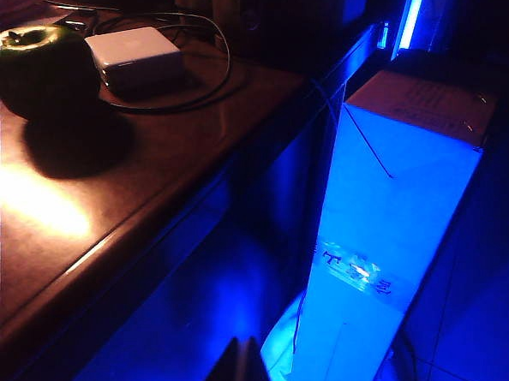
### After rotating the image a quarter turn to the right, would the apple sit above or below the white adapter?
above

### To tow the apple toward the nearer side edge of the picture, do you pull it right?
no

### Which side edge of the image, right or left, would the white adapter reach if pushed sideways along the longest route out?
right

